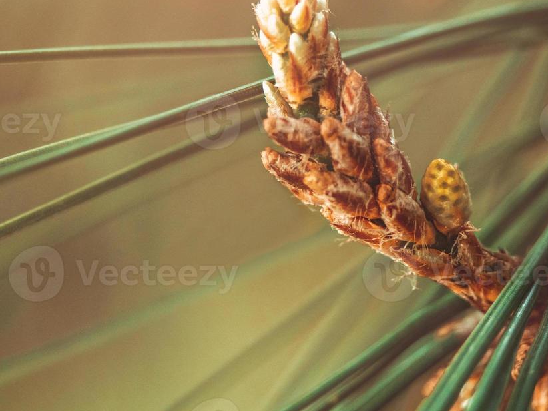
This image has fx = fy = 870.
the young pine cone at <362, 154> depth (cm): 8.6
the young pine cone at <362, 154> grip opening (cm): 1.1
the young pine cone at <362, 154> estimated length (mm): 38
